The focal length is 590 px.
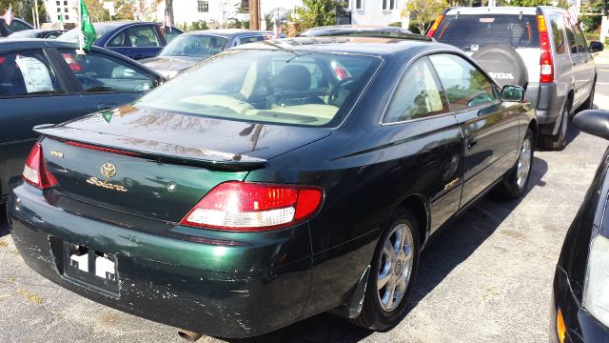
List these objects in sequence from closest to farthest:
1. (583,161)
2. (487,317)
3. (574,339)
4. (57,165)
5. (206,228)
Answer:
(574,339), (206,228), (57,165), (487,317), (583,161)

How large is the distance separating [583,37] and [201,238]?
873 centimetres

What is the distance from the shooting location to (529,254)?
436 centimetres

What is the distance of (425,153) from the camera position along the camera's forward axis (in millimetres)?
3340

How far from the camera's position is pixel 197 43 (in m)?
11.2

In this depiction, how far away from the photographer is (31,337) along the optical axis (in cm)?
308

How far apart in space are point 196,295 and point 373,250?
3.05ft

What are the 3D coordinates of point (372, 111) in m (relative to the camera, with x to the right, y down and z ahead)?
(0.36, -0.31, 3.07)

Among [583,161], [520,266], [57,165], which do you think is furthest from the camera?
[583,161]

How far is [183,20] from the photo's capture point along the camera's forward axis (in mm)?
41688

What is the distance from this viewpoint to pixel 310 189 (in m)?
2.51

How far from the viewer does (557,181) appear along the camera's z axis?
6430 mm

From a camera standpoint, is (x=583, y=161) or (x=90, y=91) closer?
(x=90, y=91)

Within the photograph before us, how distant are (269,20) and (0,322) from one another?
33445mm

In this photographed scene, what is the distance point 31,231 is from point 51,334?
25.0 inches

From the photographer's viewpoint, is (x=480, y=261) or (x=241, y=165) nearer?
(x=241, y=165)

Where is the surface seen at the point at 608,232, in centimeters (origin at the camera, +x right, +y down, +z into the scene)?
(111, 22, 215)

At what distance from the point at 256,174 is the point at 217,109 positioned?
99cm

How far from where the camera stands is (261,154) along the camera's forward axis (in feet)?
8.22

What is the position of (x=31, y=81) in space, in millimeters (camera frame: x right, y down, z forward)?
(-2233, -737, 4812)

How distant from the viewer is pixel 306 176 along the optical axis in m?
2.51

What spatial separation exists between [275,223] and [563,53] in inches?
255

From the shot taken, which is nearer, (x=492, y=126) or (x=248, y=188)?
(x=248, y=188)
